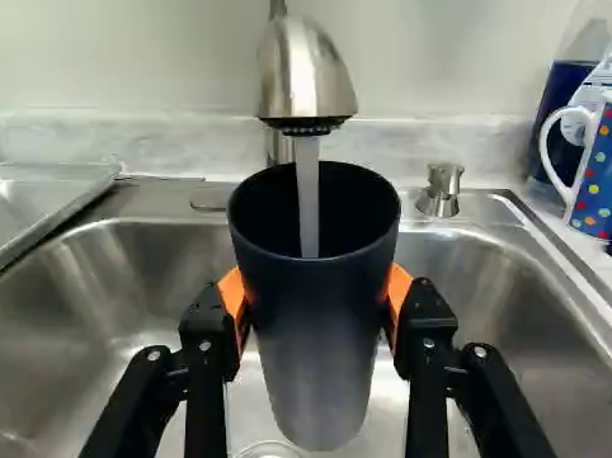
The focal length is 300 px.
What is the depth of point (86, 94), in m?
0.450
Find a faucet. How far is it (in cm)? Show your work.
Location: (438, 198)
Edges: (436, 216), (442, 164)
Size in the image = √((442 − 436)² + (216 − 164)²) = 52 px
Physical size ≈ 6.3 cm
Depth = focal length × physical size ÷ size in the image = 300 × 6.3 ÷ 52 = 36.3 cm
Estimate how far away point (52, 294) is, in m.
0.329
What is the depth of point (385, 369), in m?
0.408
